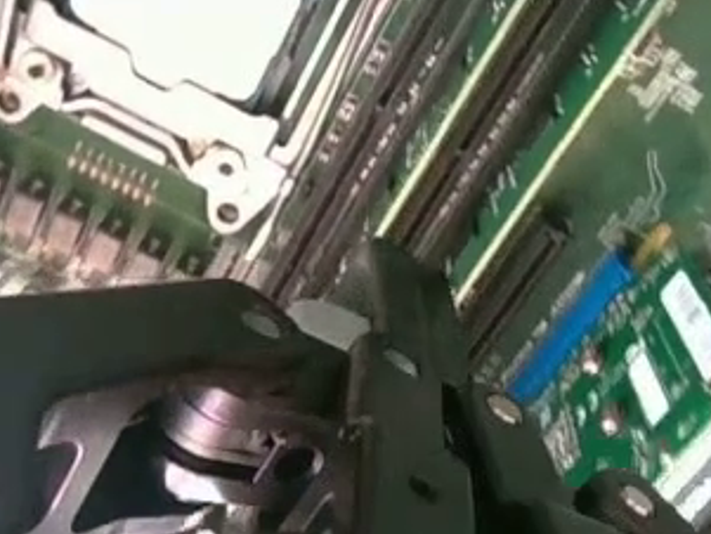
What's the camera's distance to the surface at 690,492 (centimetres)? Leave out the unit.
16.7
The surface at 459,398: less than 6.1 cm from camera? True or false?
false
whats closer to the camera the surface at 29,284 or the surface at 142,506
surface at 142,506
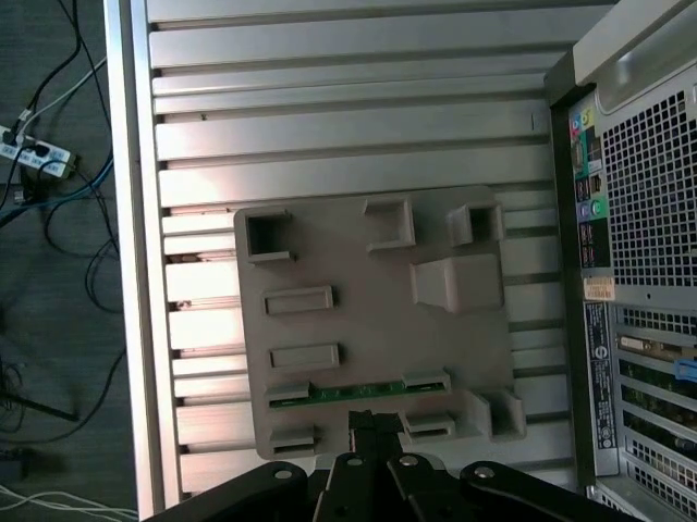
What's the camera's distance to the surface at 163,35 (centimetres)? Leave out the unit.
36.4
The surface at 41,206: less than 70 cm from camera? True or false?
false
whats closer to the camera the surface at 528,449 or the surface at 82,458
surface at 528,449
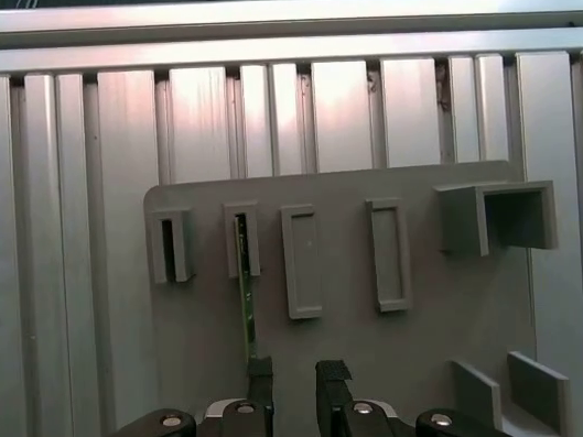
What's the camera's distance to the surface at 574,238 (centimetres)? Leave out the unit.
25.8
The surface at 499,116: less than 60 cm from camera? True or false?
true
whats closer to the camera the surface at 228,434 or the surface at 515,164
surface at 228,434
